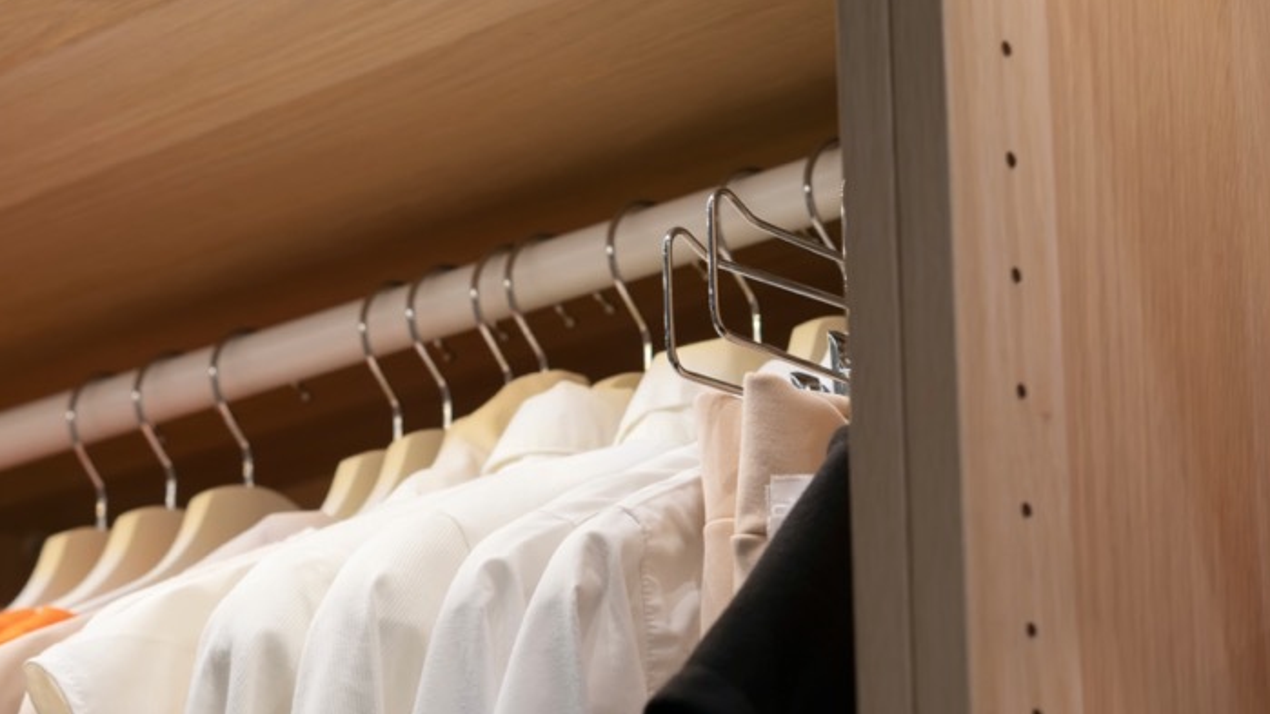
closer to viewer the metal clothing rod at pixel (x=249, y=364) vs the spot at (x=1212, y=409)	The spot at (x=1212, y=409)
the spot at (x=1080, y=140) compared to the beige hanger at pixel (x=215, y=504), nearer	The spot at (x=1080, y=140)
the spot at (x=396, y=126) depth	2.15 m
the spot at (x=393, y=195) distance from lens	2.25 m
line length the spot at (x=396, y=126) to the metal clothing rod at pixel (x=249, y=364)	0.22 m
